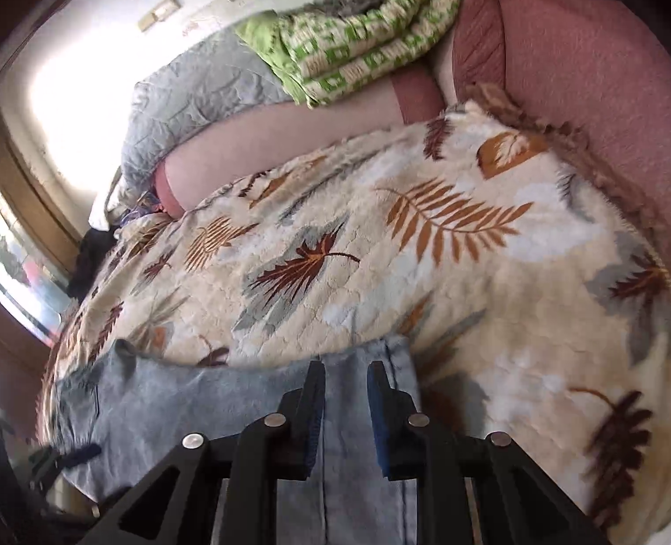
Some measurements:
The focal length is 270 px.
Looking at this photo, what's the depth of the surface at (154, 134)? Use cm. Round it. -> 53
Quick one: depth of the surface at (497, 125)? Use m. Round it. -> 0.36
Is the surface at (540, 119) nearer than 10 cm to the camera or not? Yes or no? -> no
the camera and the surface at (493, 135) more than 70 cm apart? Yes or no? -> no
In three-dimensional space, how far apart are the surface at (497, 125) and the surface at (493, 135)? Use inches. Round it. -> 2
